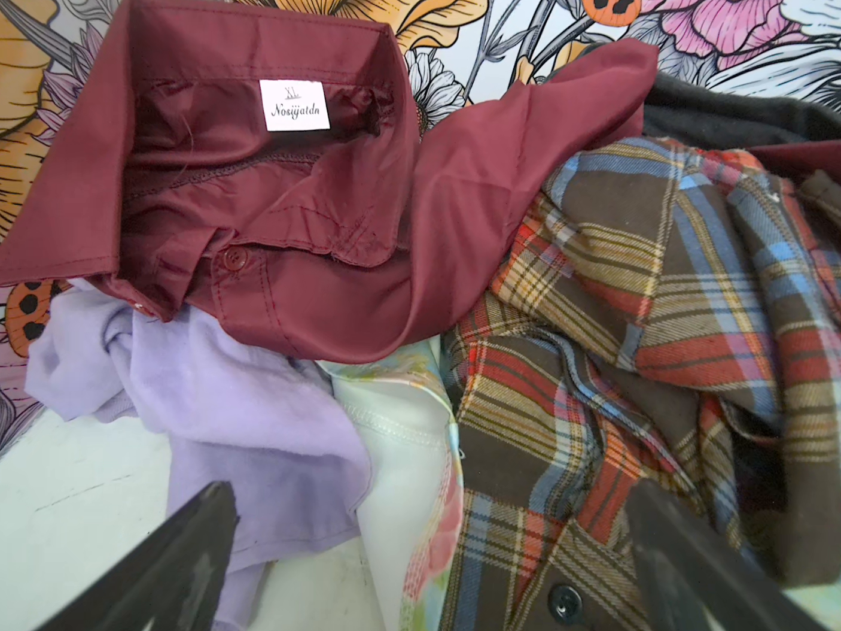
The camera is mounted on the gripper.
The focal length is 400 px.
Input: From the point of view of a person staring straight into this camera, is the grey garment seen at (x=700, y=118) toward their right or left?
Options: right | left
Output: left
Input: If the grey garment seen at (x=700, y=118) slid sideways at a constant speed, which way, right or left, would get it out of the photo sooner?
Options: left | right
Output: right
